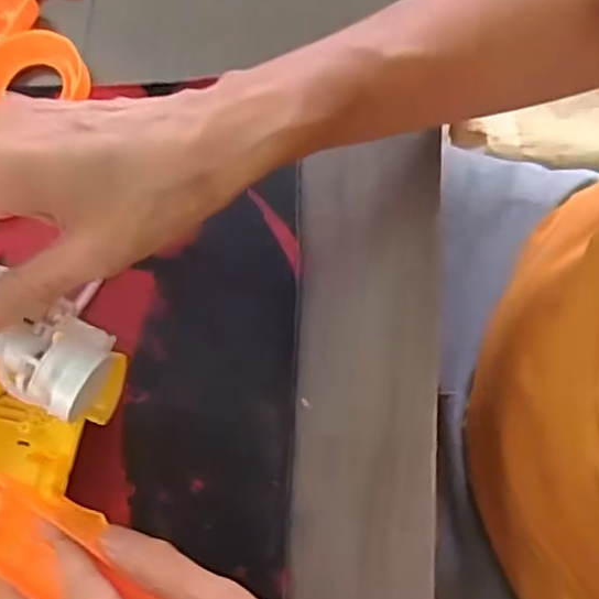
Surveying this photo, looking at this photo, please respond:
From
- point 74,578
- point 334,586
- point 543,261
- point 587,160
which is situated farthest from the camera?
point 587,160

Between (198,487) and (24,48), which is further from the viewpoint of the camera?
(24,48)

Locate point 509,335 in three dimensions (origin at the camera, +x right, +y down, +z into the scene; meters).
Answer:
(0.119, 0.021, 0.398)

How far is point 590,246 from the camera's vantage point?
14.75 inches

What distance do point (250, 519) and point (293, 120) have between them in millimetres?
170

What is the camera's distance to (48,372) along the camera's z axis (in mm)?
278

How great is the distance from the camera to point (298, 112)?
257 mm

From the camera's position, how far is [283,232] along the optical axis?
342 mm

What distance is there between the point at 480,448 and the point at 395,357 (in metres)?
0.096

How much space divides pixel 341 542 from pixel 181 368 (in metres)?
0.109

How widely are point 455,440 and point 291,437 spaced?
13.4 cm

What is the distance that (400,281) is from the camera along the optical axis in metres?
0.338

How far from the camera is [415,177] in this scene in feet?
1.120

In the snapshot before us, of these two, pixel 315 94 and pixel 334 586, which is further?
pixel 334 586

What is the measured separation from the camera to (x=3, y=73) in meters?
0.379

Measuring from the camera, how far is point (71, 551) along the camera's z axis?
0.261 m

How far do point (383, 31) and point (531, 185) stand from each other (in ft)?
0.772

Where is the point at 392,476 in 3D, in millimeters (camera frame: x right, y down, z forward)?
(42, 80, 313)

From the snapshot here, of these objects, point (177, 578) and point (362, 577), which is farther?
point (362, 577)

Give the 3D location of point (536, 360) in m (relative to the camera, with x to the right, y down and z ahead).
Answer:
(0.122, 0.032, 0.359)

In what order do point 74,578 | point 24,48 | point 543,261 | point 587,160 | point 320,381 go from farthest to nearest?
point 587,160, point 543,261, point 24,48, point 320,381, point 74,578

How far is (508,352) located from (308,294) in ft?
0.417

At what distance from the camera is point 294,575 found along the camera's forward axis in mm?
297
